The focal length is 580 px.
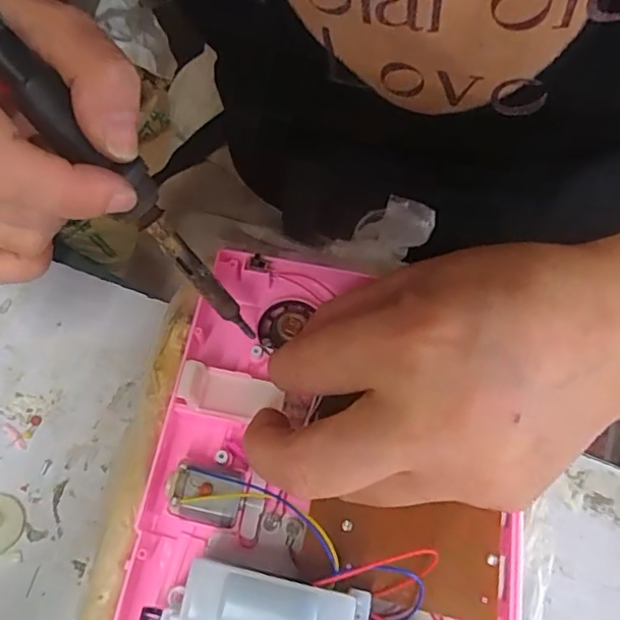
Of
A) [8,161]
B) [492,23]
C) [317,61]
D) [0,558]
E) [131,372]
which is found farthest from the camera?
[317,61]

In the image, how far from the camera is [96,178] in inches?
6.71

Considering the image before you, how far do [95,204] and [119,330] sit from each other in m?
0.114

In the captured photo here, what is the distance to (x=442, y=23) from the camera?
0.678 ft

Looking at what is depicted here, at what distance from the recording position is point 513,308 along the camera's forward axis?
0.563 feet

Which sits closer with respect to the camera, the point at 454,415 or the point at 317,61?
the point at 454,415

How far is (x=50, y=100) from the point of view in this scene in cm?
17.4

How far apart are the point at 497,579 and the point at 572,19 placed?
18.9cm

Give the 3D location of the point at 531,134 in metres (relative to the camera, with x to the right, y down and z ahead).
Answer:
(0.106, -0.086, 0.292)

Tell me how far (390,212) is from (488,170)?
75mm

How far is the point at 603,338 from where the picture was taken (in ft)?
0.599

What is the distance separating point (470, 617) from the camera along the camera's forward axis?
0.204 meters

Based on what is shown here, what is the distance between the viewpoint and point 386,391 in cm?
16.6

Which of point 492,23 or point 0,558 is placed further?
point 0,558

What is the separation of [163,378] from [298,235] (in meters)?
0.153

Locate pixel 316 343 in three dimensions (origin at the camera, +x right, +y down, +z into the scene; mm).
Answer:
(1, 11, 185)

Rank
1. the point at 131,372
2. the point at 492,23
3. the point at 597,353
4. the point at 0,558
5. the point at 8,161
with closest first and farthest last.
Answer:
the point at 8,161, the point at 597,353, the point at 492,23, the point at 0,558, the point at 131,372

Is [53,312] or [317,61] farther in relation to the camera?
[317,61]

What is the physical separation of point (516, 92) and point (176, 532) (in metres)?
0.210

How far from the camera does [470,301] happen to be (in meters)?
0.171

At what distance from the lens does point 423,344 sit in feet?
0.536

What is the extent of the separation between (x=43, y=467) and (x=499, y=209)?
10.44 inches

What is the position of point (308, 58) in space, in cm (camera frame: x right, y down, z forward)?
(-0.2, -13.8, 31.5)
